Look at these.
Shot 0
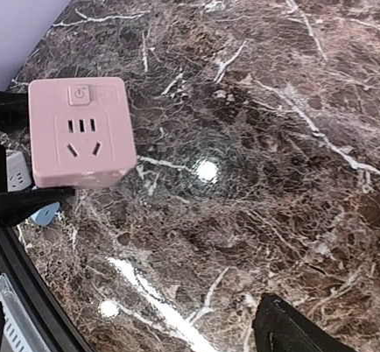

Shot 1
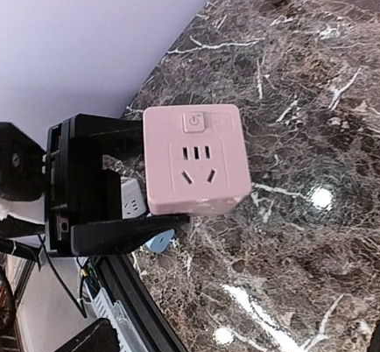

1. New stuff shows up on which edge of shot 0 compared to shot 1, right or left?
right
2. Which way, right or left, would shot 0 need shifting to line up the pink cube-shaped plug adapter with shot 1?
right
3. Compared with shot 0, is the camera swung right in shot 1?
no
